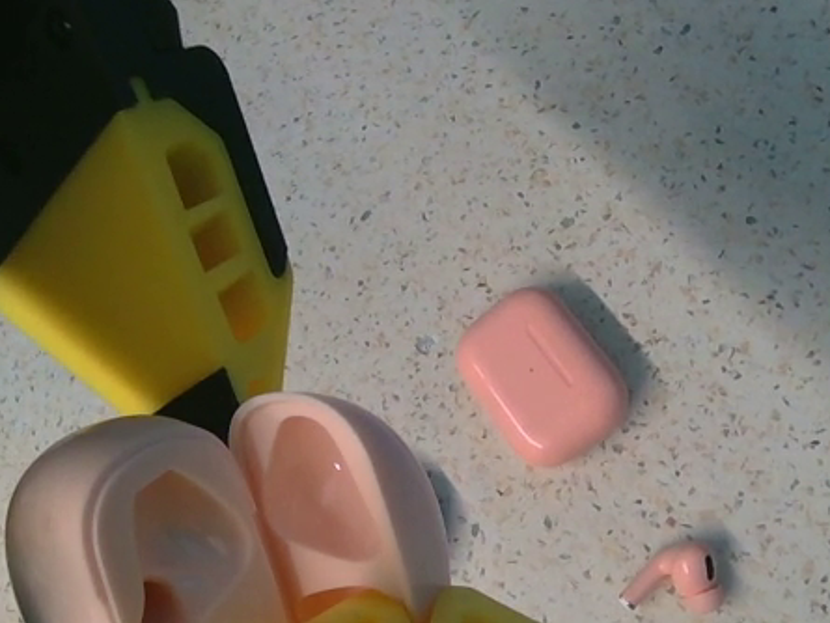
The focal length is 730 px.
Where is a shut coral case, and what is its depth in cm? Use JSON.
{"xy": [543, 373], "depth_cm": 24.4}
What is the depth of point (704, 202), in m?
0.255
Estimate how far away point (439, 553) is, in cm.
8.6
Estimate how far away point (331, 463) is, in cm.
8.4
